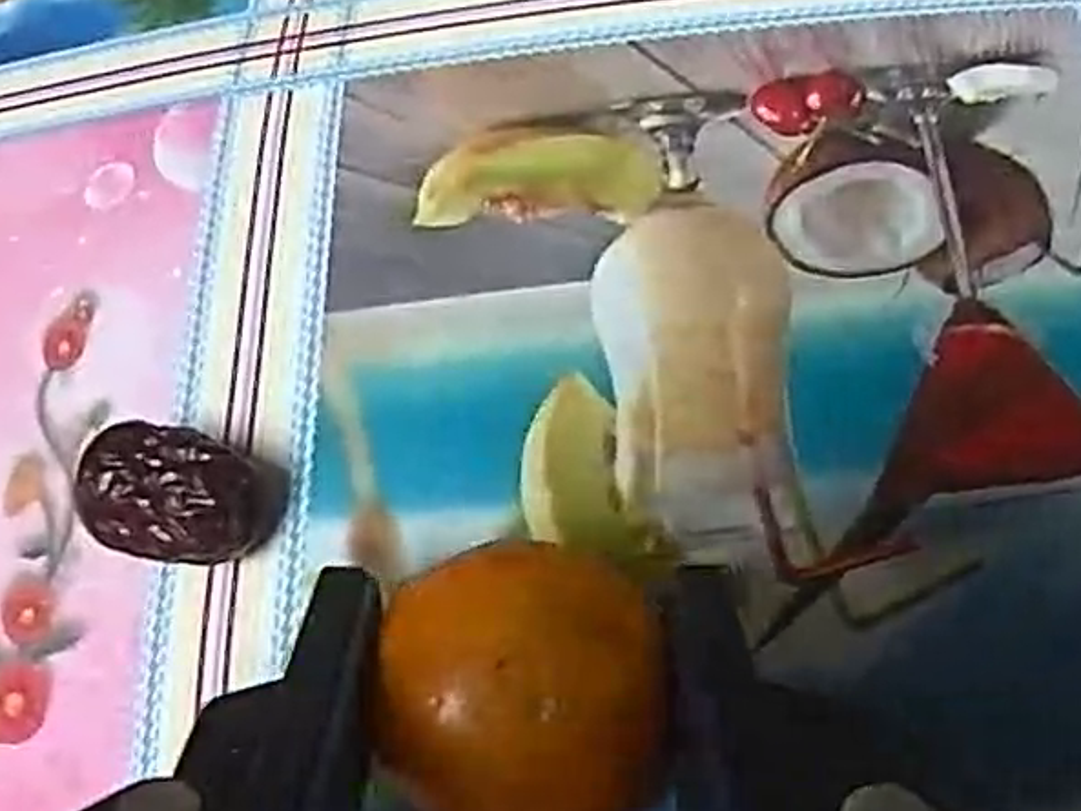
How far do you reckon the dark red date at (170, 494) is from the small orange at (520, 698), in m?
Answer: 0.059 meters
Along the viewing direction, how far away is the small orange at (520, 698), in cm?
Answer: 10.2 centimeters
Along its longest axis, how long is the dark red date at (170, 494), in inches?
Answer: 1.2 inches
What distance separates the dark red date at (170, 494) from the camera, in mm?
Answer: 138 millimeters
